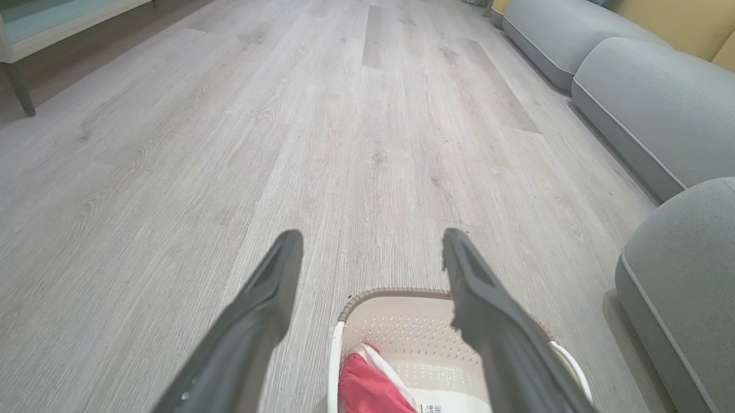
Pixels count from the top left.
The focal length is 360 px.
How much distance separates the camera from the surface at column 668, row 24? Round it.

1.8 meters.

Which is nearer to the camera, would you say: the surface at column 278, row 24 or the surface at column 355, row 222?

The surface at column 355, row 222.

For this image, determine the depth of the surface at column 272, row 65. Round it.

1.4 meters.

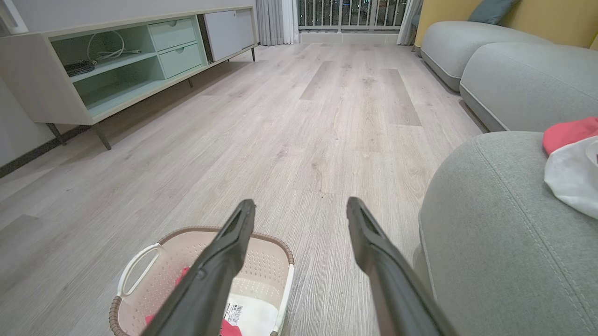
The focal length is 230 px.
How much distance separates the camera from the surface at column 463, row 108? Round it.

1.4 meters.

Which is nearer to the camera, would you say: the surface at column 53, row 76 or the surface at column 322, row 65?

The surface at column 53, row 76.

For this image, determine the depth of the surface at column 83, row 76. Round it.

1.0 meters.

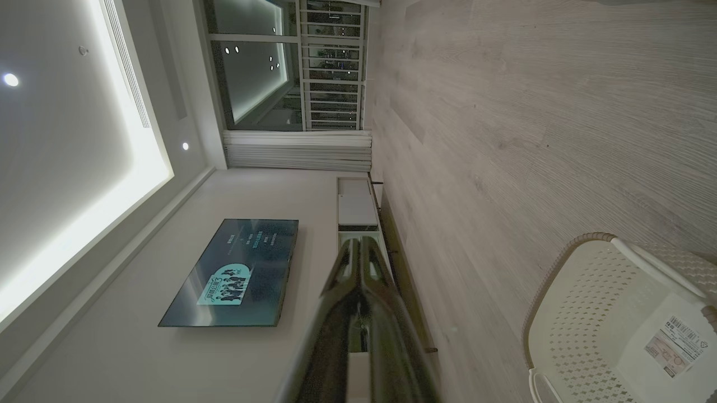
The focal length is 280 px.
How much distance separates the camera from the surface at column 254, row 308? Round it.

1.8 meters.

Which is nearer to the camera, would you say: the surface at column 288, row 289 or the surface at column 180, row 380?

The surface at column 180, row 380.

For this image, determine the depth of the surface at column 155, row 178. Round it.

3.3 meters.

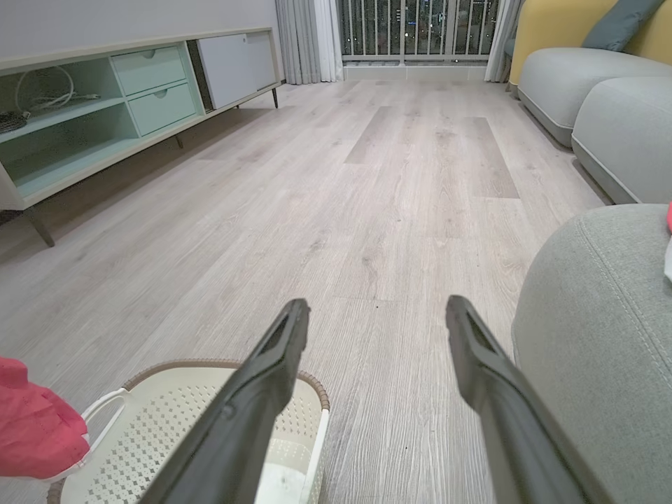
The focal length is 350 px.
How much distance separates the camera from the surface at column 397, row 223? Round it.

1.2 meters.

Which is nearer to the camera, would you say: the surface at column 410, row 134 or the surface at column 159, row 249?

The surface at column 159, row 249.

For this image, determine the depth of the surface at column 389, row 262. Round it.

1.0 meters.

